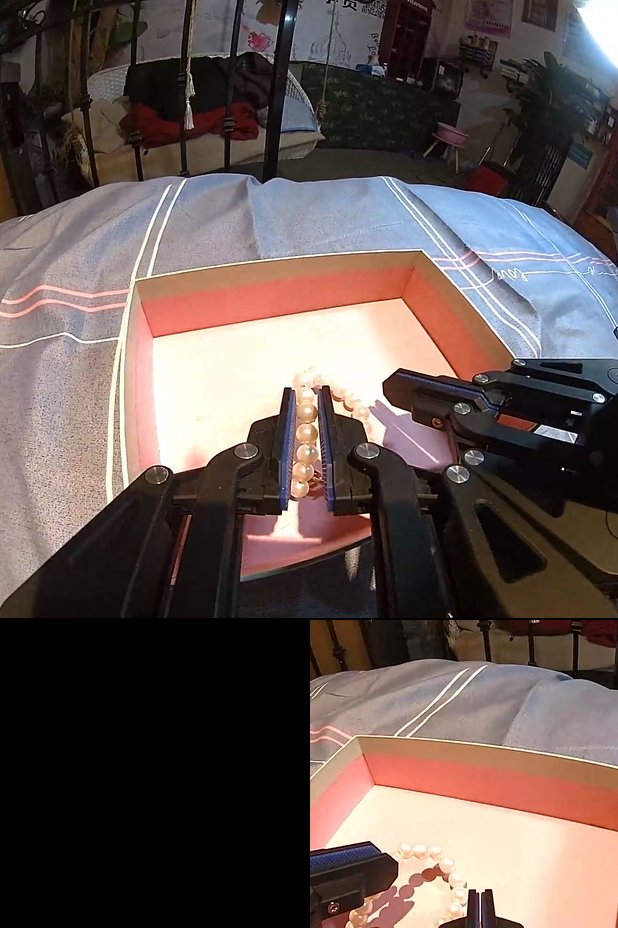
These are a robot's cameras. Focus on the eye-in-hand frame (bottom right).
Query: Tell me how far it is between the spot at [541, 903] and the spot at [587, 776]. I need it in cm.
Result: Roughly 7.4cm in a straight line.
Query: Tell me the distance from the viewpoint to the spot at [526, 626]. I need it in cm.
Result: Estimated at 106.3cm.
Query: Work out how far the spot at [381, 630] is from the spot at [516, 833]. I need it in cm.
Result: Straight line: 98.5cm.
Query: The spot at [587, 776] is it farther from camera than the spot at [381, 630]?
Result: no
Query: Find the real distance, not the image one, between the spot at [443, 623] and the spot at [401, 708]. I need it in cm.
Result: Somewhere around 103.5cm.
